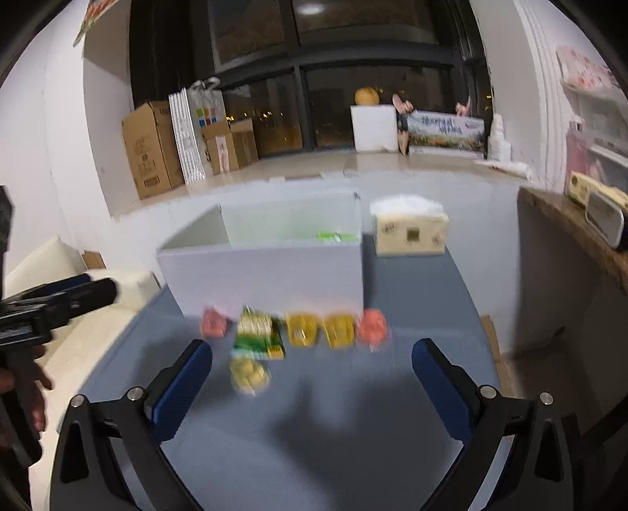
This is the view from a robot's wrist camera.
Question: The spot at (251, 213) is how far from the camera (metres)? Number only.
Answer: 0.458

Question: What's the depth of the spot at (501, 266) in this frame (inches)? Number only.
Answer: 21.2

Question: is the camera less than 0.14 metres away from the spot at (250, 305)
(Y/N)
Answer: N

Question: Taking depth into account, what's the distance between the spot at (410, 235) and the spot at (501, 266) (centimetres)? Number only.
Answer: 41.1

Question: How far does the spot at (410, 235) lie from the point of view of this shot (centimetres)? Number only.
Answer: 39.4

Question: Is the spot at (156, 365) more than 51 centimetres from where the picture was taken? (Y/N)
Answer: N

